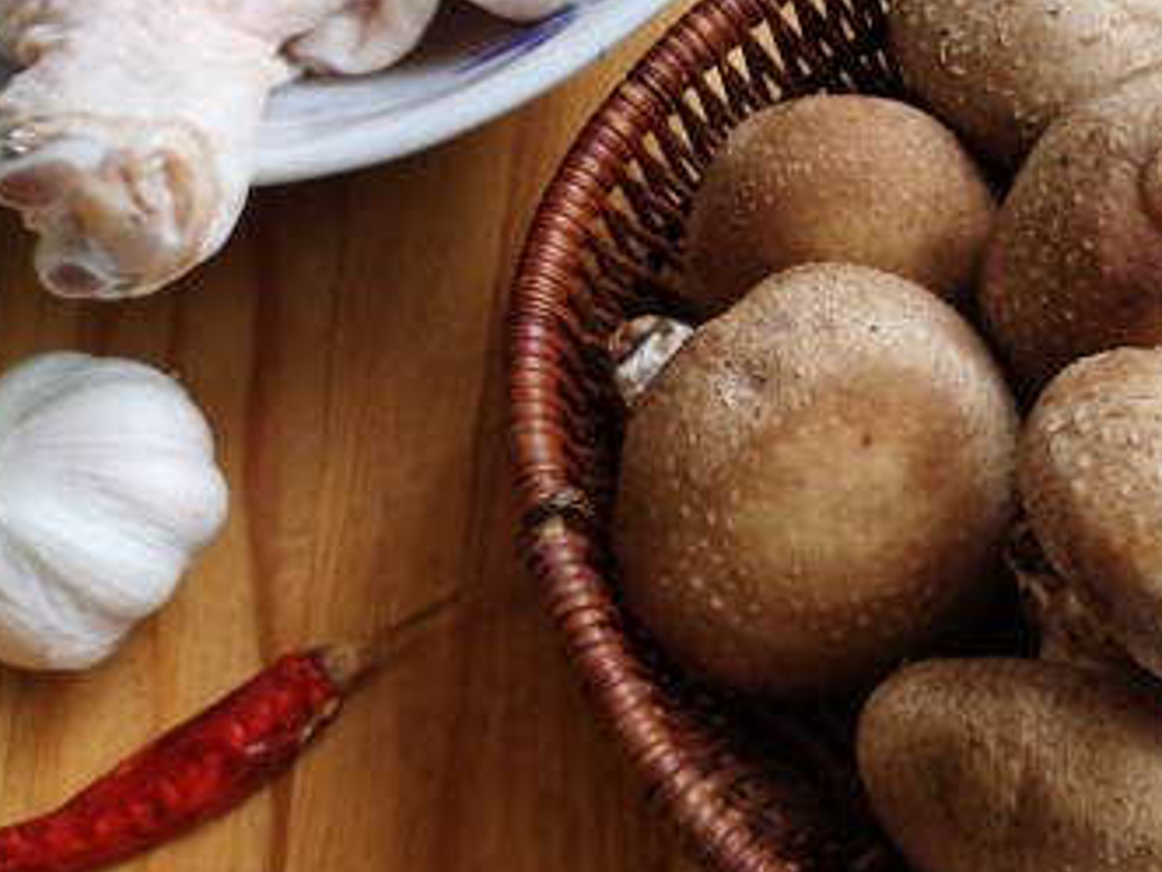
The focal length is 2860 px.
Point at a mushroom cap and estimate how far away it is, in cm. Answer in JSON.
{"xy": [817, 485], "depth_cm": 35.9}
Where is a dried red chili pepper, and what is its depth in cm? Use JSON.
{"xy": [145, 786], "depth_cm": 39.9}
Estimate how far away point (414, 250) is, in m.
0.457
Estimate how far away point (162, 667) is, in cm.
41.8
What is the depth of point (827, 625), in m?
0.362
